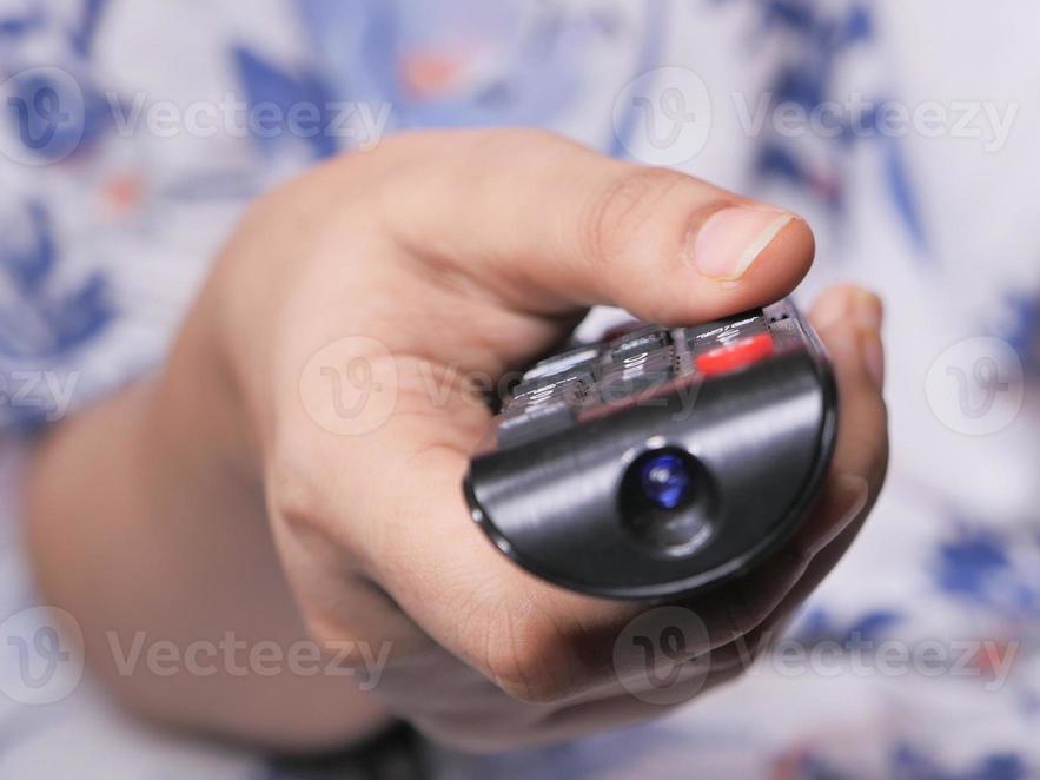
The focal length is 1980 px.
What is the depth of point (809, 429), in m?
0.251
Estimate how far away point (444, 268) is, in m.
0.318
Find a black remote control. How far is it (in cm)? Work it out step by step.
Pixel: (660, 454)
Edges: (479, 523), (833, 388)
Apparent size = √((833 − 479)² + (523 − 388)²) = 379 px
Real size ≈ 4.8 cm
Distance = focal length × real size ÷ apparent size = 1980 × 4.8 ÷ 379 = 25.1 cm
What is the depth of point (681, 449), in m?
0.250
